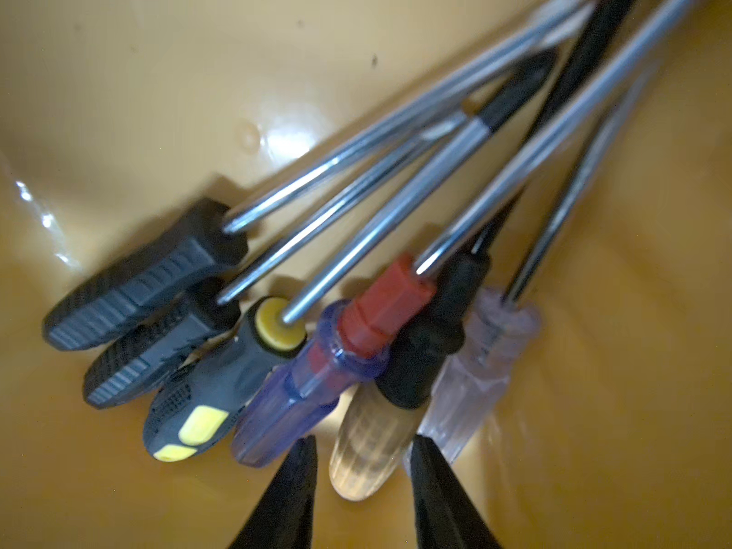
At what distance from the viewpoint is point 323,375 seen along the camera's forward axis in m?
0.086

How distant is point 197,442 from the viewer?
10.5 centimetres

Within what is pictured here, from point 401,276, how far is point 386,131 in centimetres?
3.1

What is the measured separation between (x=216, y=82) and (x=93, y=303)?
0.221 feet

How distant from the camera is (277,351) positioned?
0.090 meters

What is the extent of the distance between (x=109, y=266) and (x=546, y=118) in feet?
0.386

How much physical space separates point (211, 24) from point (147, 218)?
0.051 metres

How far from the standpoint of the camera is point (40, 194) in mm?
85

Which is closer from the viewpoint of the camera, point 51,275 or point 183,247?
point 183,247

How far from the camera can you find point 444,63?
64mm

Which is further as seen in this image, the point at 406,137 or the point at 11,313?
the point at 11,313

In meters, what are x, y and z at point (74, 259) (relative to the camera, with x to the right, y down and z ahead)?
(-0.093, -0.005, 0.098)

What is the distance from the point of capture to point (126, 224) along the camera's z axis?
9.0 centimetres

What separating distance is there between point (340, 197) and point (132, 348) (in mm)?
81

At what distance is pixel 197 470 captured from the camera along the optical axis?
4.78 inches

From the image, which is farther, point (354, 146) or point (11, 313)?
point (11, 313)

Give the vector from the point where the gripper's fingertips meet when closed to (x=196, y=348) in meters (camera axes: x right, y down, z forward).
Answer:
(-0.056, -0.029, 0.006)

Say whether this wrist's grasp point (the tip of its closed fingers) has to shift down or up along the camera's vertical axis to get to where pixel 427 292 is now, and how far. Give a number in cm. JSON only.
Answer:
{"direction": "up", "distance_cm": 4.8}

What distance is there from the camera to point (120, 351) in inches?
3.94

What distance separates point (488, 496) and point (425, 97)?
0.419ft

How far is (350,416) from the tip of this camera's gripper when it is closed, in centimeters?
1.2

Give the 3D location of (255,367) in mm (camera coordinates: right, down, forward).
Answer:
(-33, 26, 92)

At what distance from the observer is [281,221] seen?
0.085 meters

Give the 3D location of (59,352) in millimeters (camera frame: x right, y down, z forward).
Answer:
(-109, 26, 109)

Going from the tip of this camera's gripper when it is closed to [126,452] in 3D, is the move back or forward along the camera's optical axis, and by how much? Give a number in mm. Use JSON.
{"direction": "forward", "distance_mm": 21}
